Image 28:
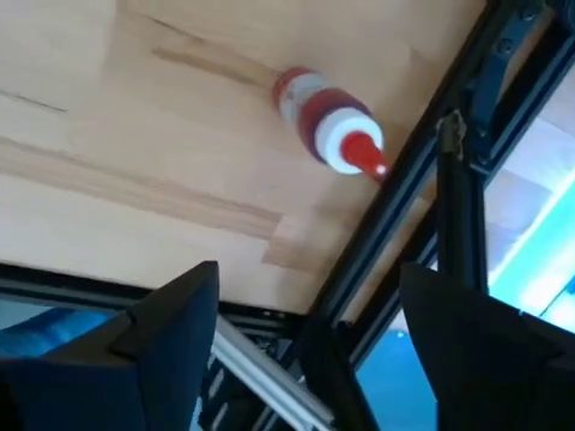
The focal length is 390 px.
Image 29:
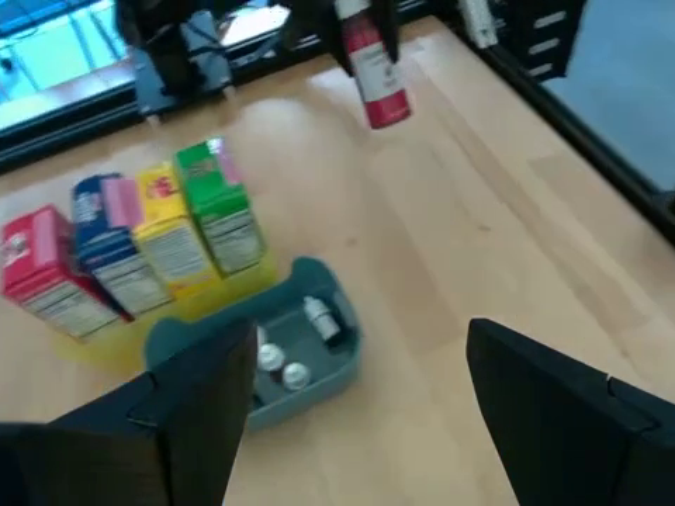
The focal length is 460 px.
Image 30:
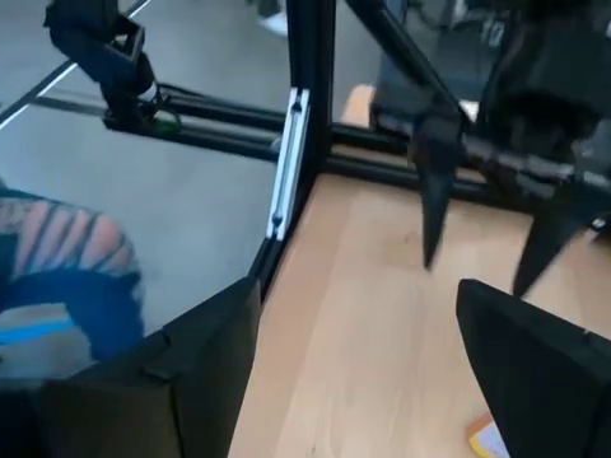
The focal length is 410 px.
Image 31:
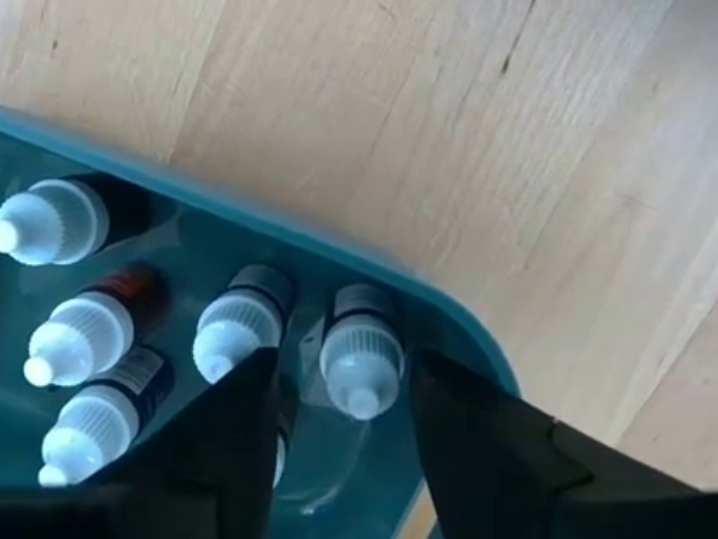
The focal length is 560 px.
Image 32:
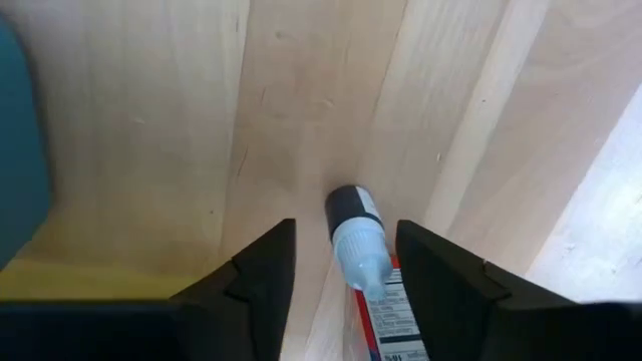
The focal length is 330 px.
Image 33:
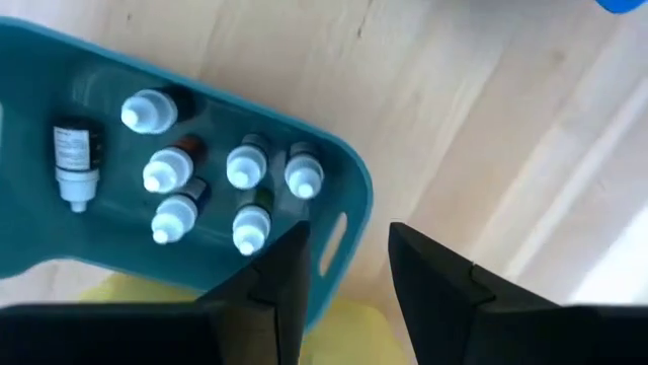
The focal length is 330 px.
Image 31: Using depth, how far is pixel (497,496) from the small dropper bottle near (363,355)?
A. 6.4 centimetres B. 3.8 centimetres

B

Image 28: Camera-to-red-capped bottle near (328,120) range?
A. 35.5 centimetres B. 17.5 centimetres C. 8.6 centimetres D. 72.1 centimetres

B

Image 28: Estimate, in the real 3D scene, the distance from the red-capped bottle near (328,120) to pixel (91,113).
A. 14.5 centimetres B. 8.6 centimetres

A

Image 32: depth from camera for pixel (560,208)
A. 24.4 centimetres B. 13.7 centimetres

B

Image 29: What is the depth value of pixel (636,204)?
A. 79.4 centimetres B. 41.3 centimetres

B

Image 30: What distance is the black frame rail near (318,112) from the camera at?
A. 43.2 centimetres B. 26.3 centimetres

A

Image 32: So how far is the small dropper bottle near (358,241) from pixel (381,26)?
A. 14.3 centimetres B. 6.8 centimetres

B

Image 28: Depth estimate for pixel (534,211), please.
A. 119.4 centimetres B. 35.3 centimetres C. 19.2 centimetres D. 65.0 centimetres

B

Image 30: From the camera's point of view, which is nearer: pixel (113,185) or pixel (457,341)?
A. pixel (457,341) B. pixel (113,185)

A

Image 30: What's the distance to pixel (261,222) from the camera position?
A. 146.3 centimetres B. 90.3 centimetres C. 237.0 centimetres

A

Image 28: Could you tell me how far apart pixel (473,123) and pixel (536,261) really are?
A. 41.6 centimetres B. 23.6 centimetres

B

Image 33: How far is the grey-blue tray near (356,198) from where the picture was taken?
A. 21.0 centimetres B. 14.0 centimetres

B

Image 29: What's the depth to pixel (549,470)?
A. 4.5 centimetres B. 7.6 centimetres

B

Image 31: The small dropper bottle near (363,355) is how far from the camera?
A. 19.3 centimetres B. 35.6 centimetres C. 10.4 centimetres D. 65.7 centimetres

C

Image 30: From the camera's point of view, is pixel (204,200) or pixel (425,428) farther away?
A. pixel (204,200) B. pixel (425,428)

A

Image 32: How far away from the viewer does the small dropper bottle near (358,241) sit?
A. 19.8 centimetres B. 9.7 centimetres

B

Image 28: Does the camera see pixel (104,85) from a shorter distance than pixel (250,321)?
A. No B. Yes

B

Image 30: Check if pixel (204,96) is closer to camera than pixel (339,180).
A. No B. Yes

A

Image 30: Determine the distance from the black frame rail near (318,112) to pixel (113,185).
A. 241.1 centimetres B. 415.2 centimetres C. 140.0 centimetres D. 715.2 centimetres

C

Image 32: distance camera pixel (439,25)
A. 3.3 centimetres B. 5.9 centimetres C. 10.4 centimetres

C

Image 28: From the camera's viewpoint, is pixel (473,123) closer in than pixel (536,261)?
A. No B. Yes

B

